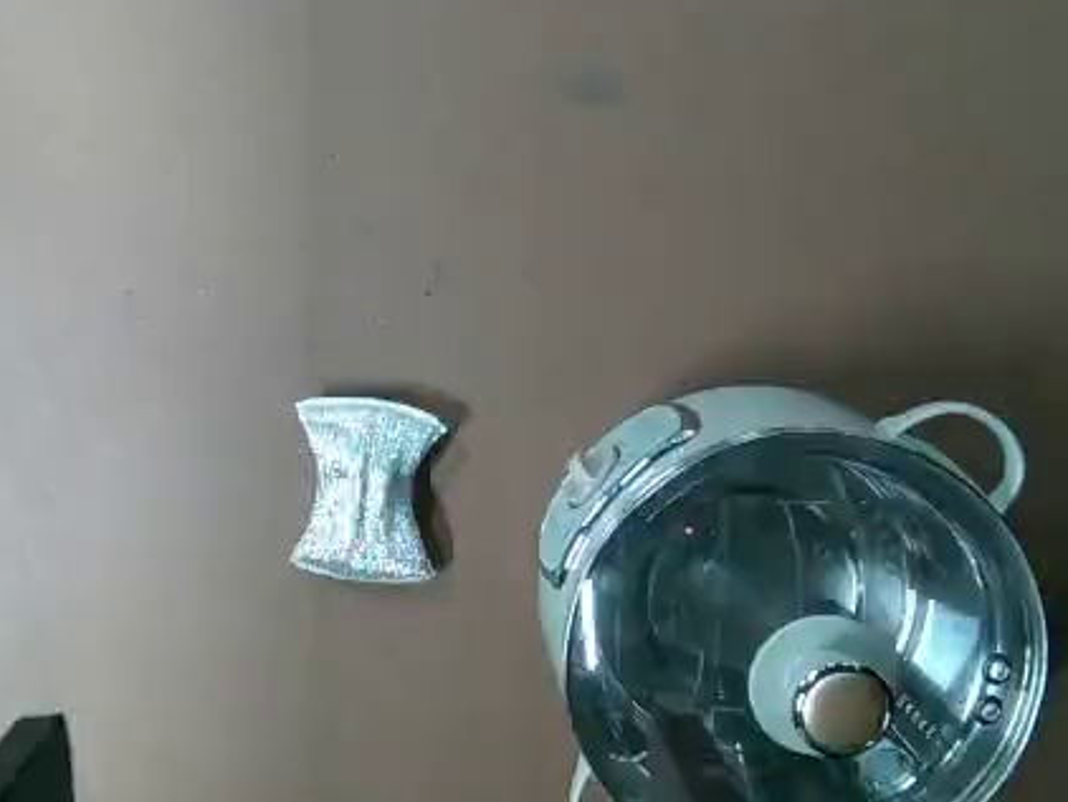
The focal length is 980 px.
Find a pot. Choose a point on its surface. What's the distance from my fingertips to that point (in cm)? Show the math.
Where the fingertips would meet: at (369, 724), depth ≈ 15.6 cm
Pot: at (770, 565), depth ≈ 59.6 cm
Ahead = object depth - fingertip depth = 59.6 - 15.6 = 44.0 cm
Right of the fingertips ≈ 22.0 cm
Down from the fingertips ≈ 5.8 cm
Total distance = sqrt(ahead^2 + right^2 + down^2) = sqrt(44.0^2 + 22.0^2 + 5.8^2) = 49.5 cm
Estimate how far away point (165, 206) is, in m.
0.61
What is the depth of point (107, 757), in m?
0.66
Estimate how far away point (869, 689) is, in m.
0.43
